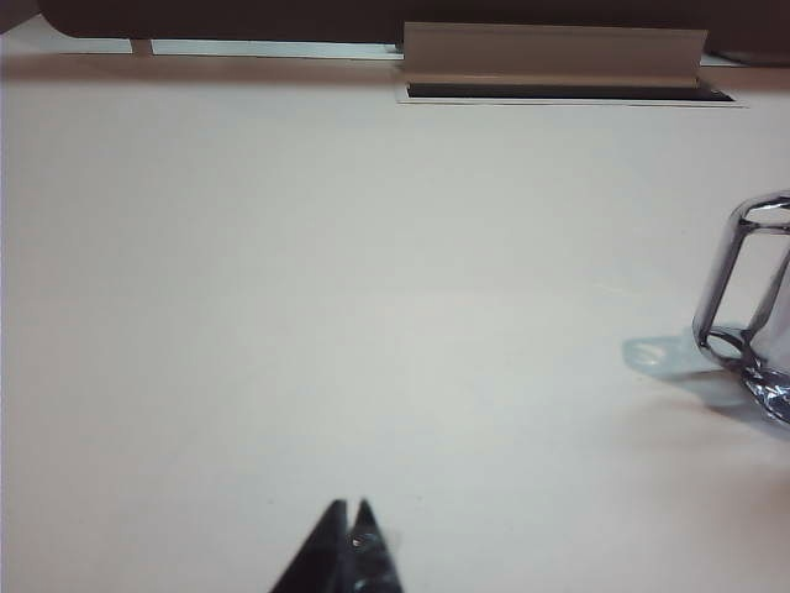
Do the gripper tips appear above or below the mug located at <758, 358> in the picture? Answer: The gripper tips appear below the mug located at <758, 358> in the picture.
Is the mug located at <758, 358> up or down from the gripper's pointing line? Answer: The gripper should go down.
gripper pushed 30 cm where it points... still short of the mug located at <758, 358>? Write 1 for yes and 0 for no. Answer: 0
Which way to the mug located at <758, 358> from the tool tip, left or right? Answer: Right, I think.
